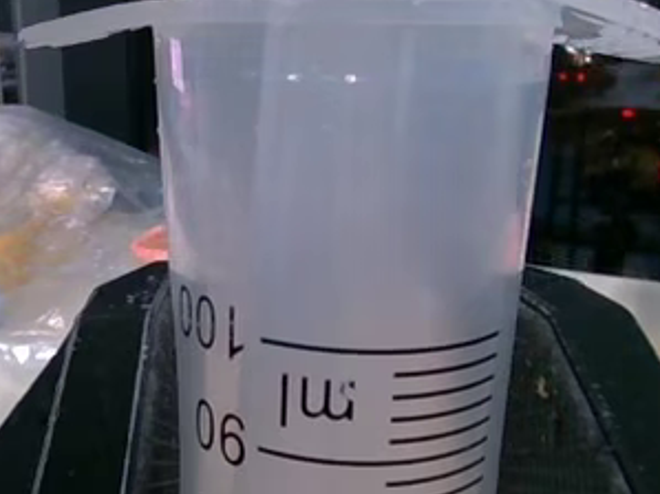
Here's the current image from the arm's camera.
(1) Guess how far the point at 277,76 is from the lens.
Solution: 7.0 cm
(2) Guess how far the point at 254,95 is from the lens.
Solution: 7.1 cm
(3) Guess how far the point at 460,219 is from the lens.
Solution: 7.4 cm
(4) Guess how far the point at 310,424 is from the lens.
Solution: 7.5 cm
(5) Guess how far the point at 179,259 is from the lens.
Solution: 7.9 cm
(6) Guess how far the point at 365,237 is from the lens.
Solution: 7.2 cm
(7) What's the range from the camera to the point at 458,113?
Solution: 7.2 cm
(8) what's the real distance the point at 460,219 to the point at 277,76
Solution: 1.9 cm
